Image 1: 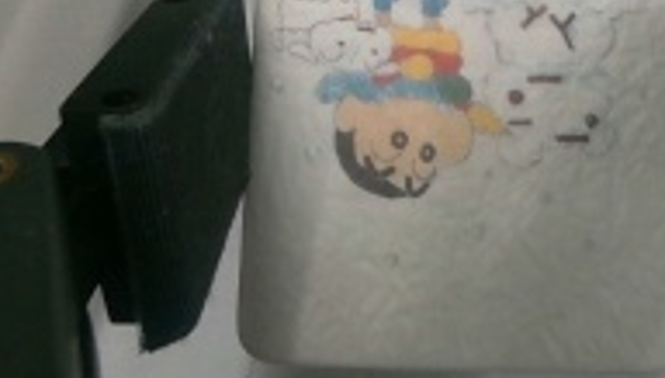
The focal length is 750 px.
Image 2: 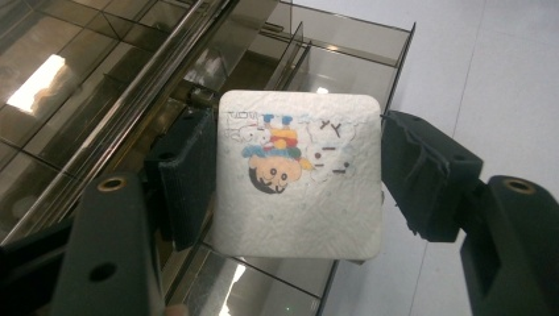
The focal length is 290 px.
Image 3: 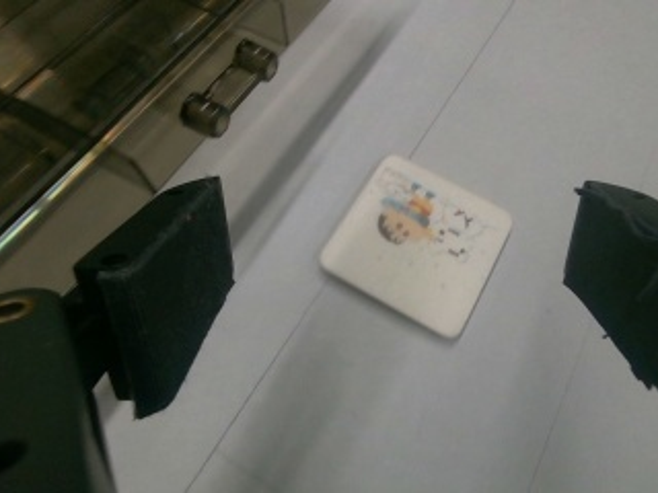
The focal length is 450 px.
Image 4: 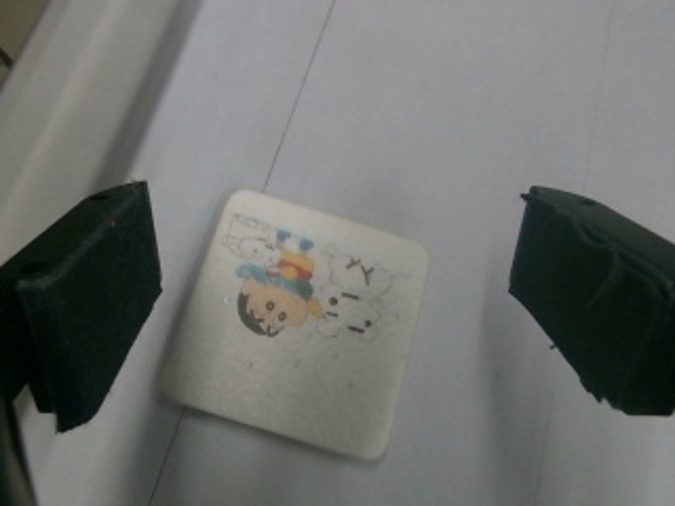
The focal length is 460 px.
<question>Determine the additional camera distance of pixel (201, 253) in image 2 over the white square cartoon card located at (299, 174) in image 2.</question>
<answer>8.6 cm.</answer>
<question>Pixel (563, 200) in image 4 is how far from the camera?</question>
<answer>9.2 cm.</answer>
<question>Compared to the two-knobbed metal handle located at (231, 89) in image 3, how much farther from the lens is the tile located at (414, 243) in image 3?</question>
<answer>3.0 cm.</answer>
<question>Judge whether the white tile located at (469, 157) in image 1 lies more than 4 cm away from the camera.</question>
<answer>Yes.</answer>
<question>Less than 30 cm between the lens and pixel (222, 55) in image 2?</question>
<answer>Yes.</answer>
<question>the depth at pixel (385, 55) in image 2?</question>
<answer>17.5 cm.</answer>
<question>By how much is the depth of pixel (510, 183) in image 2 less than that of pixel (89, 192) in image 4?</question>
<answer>5.5 cm.</answer>
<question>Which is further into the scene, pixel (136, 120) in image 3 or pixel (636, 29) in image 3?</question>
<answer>Pixel (636, 29) in image 3.</answer>
